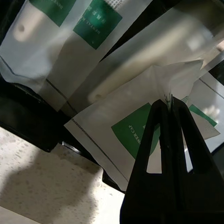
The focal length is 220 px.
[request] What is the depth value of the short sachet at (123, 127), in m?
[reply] 0.146 m
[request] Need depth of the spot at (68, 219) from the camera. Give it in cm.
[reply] 26.5 cm
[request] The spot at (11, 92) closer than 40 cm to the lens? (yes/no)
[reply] Yes
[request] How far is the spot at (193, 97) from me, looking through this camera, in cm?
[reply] 16.8 cm
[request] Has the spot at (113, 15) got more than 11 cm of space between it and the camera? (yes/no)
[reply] Yes
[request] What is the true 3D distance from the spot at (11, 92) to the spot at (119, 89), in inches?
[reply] 3.6 in
